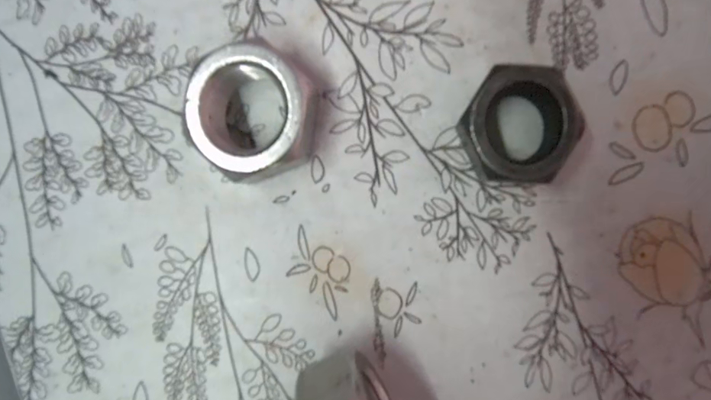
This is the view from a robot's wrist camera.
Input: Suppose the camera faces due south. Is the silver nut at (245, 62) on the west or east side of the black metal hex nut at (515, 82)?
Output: east
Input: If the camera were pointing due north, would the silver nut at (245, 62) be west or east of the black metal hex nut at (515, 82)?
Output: west
